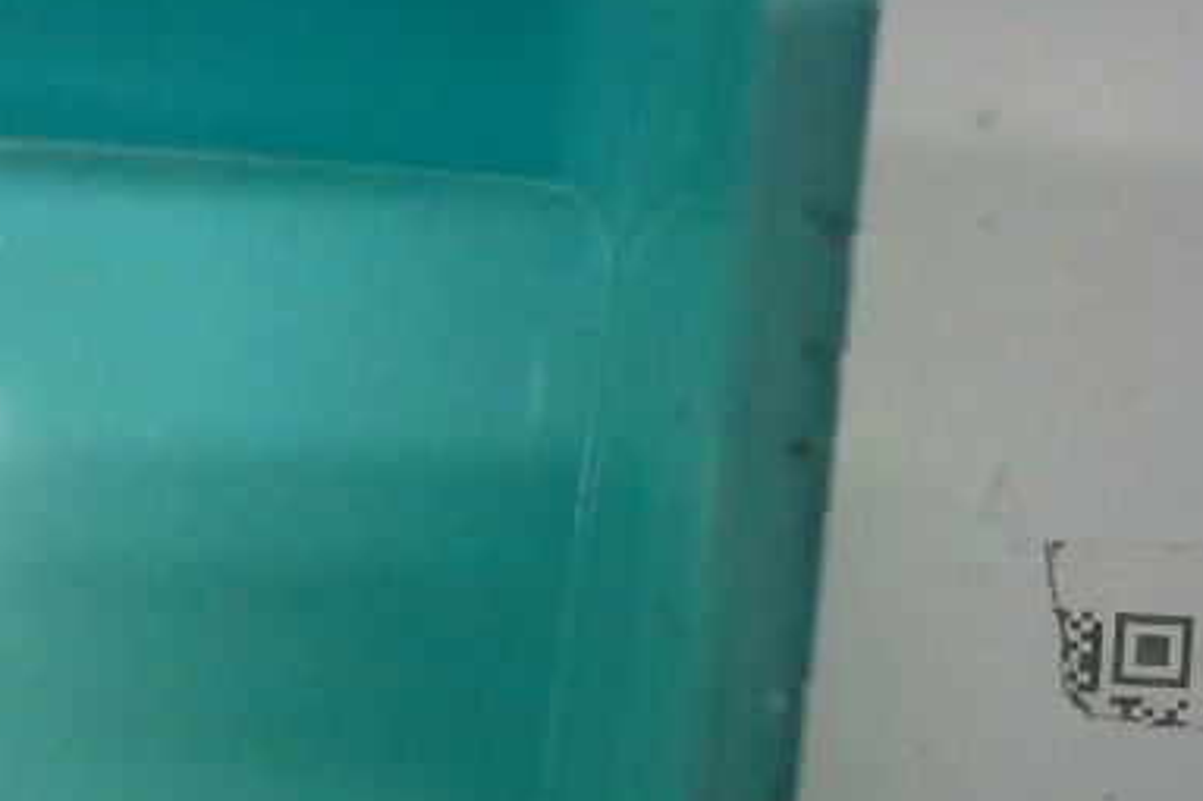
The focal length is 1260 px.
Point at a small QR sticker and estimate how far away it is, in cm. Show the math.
Location: (1135, 607)
Edges: (1130, 721), (1135, 548)
Apparent size = √((1135 - 1130)² + (721 - 548)²) = 173 px
Actual size ≈ 1.9 cm
Depth = focal length × actual size / apparent size = 1260 × 1.9 / 173 = 13.8 cm
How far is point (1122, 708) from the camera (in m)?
0.14
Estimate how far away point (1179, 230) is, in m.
0.14
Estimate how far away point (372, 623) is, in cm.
13.6
